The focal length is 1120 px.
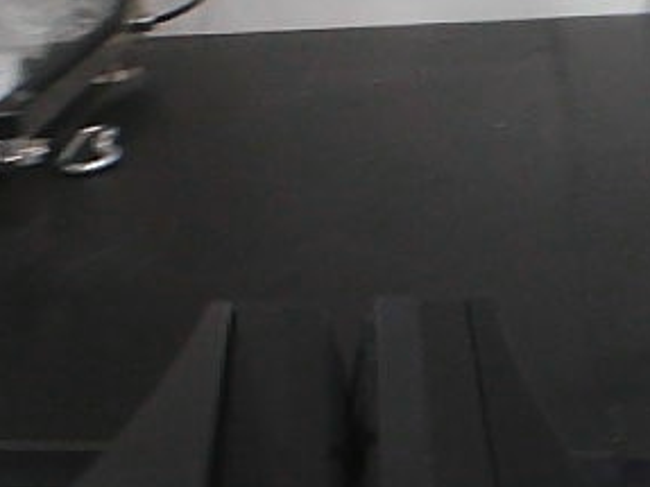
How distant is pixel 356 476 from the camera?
0.094 meters

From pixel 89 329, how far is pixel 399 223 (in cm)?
19.1

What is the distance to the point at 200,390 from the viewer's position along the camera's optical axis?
4.11 inches

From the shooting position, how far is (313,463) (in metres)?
0.097

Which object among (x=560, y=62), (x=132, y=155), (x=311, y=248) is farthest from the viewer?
(x=560, y=62)

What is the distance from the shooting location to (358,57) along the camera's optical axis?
1.013m

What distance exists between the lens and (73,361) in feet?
1.822

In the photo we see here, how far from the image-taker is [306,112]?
0.880 metres

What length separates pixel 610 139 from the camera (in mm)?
756

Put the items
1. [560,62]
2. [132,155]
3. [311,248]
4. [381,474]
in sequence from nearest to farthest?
[381,474] < [311,248] < [132,155] < [560,62]

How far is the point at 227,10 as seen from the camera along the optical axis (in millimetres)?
1143

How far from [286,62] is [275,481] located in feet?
3.094

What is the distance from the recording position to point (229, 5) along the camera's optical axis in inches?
44.90

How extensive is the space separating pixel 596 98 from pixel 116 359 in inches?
17.82

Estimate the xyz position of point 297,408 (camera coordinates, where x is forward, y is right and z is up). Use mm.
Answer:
(104, -2, -15)

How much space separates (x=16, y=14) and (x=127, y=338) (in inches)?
14.33

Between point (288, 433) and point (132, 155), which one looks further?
point (132, 155)

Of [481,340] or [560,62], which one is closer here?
[481,340]

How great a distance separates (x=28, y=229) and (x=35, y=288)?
88 mm

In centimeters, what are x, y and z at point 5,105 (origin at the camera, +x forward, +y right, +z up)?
(72.3, -20.6, 8.9)

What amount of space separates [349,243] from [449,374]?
53.8 centimetres

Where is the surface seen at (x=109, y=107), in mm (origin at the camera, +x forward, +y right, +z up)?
(935, -180, 114)

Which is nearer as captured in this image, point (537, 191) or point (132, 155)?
point (537, 191)
